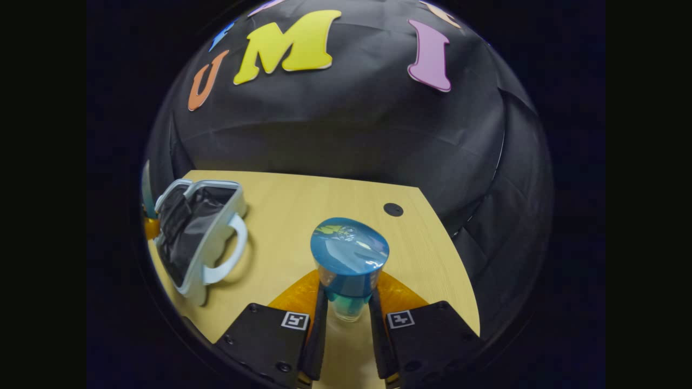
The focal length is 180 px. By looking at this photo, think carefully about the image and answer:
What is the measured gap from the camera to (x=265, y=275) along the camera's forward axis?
271mm

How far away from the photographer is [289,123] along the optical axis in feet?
1.63

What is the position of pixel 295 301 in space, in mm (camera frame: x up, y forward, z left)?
(-62, 91, 28)

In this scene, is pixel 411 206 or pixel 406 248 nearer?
pixel 406 248

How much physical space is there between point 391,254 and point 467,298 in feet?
0.70

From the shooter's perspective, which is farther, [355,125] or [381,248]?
[355,125]

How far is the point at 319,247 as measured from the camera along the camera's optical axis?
0.09m

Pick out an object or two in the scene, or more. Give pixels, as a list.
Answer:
- open suitcase [197, 237]
- clear bottle [348, 270]

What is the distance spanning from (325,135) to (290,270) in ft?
1.53

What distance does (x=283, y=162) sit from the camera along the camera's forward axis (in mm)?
589

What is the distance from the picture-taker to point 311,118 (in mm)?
486

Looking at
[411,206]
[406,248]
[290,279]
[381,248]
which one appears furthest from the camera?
[411,206]

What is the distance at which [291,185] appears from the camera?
515 mm

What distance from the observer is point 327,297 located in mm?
108

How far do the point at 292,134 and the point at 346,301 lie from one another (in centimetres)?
57.5

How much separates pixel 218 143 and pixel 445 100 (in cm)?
84.0

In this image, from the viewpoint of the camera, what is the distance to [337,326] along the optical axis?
0.21m

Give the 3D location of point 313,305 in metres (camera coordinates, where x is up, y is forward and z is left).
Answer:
(-0.062, 0.089, 0.017)
